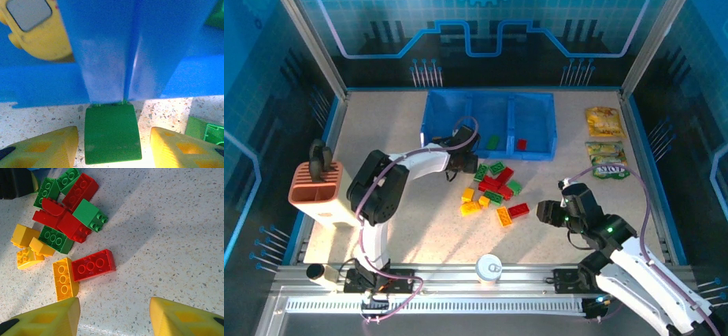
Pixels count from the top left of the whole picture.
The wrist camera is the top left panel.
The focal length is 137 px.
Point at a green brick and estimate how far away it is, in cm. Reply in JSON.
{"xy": [112, 134], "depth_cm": 7.8}
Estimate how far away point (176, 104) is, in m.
0.11
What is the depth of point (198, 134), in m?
0.09
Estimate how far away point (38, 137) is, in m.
0.07
